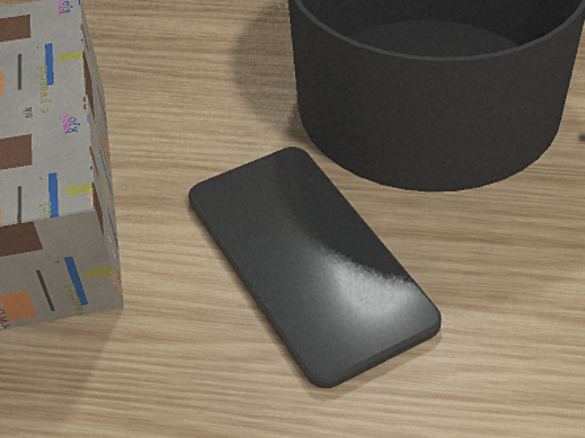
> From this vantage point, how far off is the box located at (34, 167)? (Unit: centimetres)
Its depth is about 46.9 centimeters.
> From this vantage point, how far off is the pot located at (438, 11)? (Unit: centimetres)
Its depth is about 64.8 centimeters.
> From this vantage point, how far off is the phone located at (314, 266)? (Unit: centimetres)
Its depth is about 50.2 centimeters.
